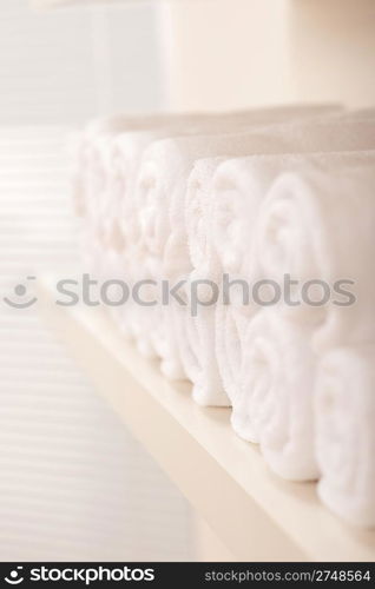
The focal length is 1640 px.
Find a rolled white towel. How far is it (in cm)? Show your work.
Location: (277, 395)
Opposite edges: (268, 309), (288, 478)
Size in the image = √((288 − 268)² + (478 − 309)²) = 170 px
Real size ≈ 12.0 cm
Distance from the camera = focal length × real size / size in the image = 1640 × 12.0 / 170 = 115.8 cm
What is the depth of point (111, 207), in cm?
162.3
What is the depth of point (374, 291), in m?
1.068
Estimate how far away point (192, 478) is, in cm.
129.5
